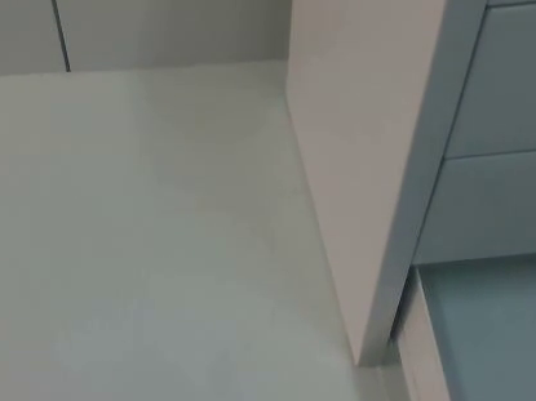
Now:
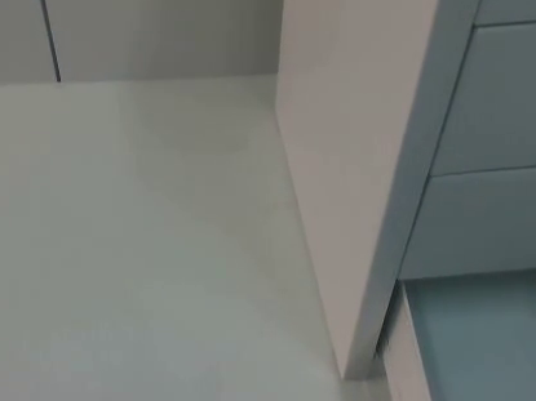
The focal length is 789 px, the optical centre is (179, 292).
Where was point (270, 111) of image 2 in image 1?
[280, 98]
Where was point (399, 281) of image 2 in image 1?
[413, 266]
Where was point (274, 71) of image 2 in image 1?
[283, 58]
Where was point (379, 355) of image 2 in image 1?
[393, 340]
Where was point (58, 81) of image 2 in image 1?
[67, 71]
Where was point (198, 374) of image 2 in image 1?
[211, 363]
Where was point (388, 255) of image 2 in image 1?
[402, 241]
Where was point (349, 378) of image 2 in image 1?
[363, 364]
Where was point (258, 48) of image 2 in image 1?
[267, 34]
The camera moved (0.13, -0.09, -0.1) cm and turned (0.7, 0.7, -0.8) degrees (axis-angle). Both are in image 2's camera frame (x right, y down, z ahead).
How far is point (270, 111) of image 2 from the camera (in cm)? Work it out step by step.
Same point in image 1: (280, 98)
Lens distortion: small
Without the rotation = (280, 98) rotated by (-0.7, -0.7, 0.8) degrees = (273, 110)
Disparity in x = 273 - 270 = 3 px, too small to triangulate
Estimated depth ≈ 65.1 cm
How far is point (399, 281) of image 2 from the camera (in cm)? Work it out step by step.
Same point in image 1: (413, 266)
Lens distortion: small
Without the rotation = (413, 266) rotated by (-0.7, -0.7, 0.8) degrees = (403, 279)
Disparity in x = 403 - 399 = 4 px, too small to triangulate
Estimated depth ≈ 41.9 cm
